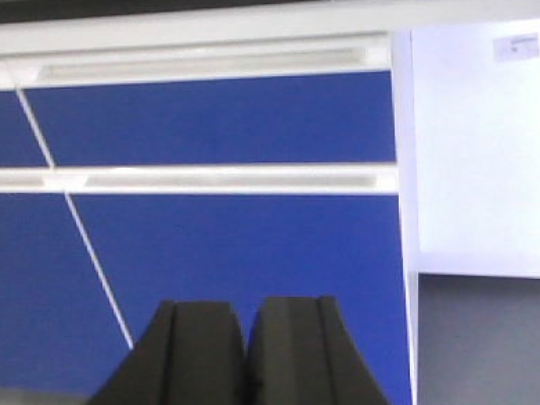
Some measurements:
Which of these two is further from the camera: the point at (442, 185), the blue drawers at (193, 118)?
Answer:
the point at (442, 185)
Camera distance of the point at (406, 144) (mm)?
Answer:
around 742 millimetres
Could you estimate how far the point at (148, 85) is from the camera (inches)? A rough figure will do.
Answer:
around 27 inches
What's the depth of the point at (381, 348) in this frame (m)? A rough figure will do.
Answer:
around 0.84 metres
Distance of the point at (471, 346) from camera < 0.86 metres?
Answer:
nope
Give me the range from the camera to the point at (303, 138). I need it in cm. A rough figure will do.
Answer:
around 68 centimetres
